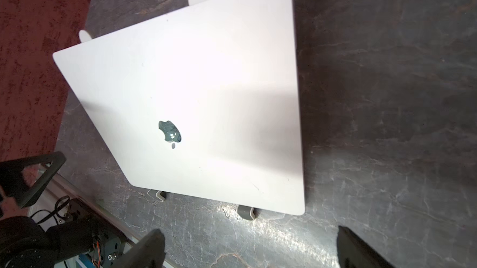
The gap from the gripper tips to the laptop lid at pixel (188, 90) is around 14.4 centimetres.
